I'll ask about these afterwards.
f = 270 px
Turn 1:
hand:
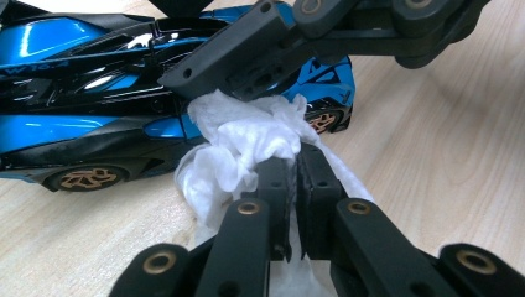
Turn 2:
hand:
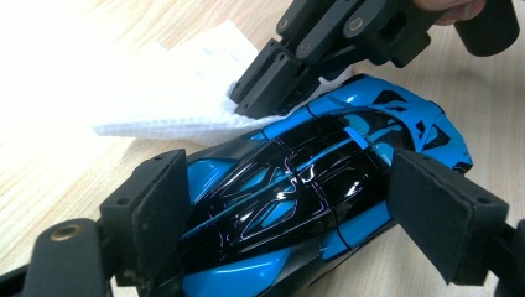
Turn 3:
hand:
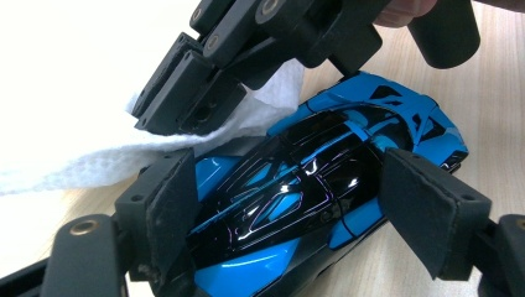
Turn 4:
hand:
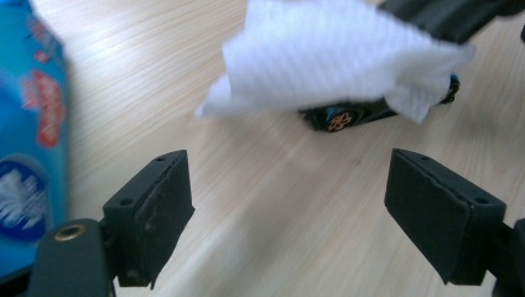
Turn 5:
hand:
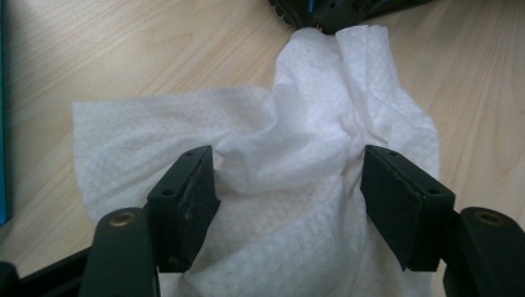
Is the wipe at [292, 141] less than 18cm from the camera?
Yes.
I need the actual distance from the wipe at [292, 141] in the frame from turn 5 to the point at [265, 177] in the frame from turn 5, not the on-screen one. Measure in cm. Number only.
1.7
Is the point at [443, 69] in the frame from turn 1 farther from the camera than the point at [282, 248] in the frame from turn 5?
Yes.
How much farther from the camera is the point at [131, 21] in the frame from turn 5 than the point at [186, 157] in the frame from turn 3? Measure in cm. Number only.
8.0
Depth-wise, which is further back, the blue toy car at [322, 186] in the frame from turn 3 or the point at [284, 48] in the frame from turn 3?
blue toy car at [322, 186] in the frame from turn 3
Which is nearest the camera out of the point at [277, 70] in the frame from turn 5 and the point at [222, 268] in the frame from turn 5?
point at [222, 268] in the frame from turn 5
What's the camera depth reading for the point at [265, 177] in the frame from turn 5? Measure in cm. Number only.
9.4
